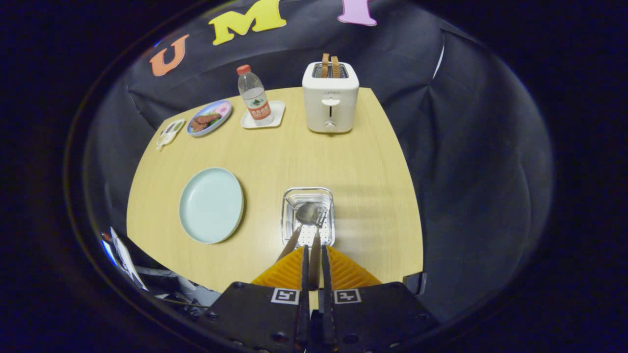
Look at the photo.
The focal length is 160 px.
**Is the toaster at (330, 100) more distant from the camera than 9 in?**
yes

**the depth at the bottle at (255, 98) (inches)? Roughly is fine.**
13 in

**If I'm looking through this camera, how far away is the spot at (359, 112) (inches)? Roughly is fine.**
18 in

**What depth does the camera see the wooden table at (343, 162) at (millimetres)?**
372 mm

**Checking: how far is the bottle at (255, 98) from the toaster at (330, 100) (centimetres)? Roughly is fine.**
20 cm

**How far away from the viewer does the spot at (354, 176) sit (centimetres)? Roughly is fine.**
35 cm

